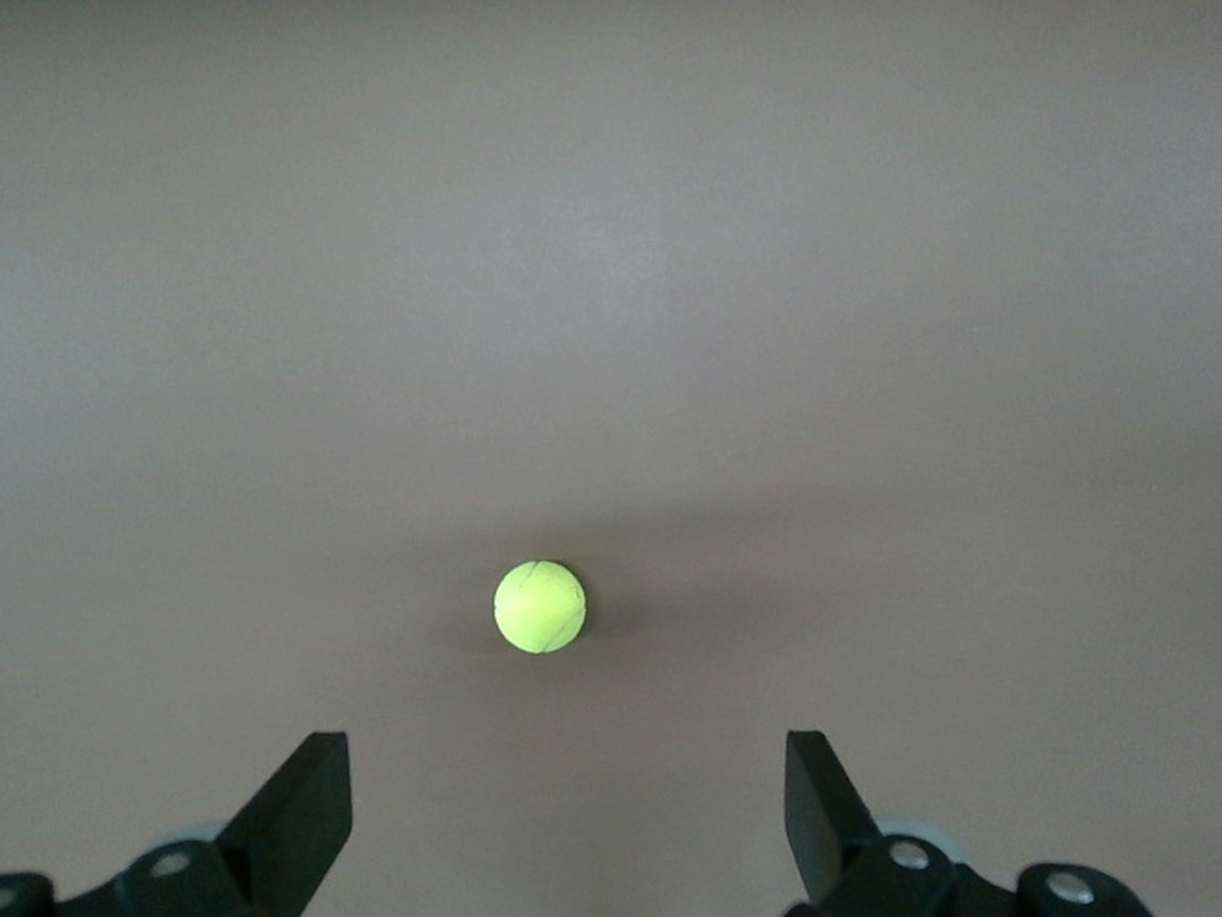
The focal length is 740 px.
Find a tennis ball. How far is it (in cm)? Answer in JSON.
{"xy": [541, 608], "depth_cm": 51.0}
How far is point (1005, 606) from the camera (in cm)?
55.6
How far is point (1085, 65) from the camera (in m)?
0.499
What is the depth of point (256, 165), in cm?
50.9
